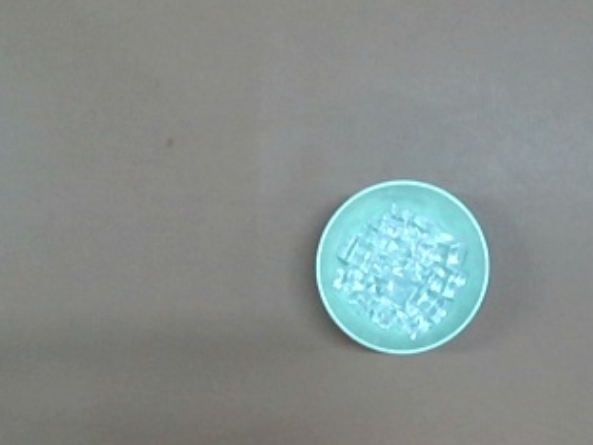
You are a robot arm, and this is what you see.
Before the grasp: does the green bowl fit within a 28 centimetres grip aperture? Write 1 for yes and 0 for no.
1
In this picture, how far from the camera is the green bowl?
59.9 centimetres
